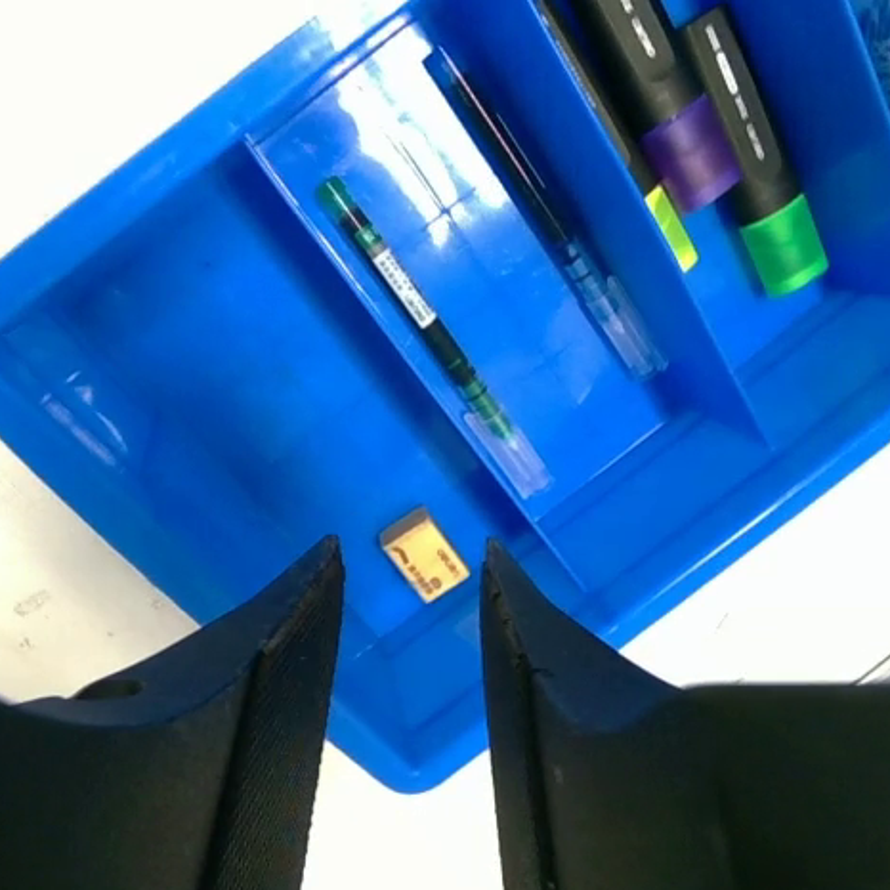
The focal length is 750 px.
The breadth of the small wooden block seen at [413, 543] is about 21 millimetres.
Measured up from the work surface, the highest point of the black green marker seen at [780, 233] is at 21 millimetres.
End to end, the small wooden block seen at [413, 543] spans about 35 millimetres.
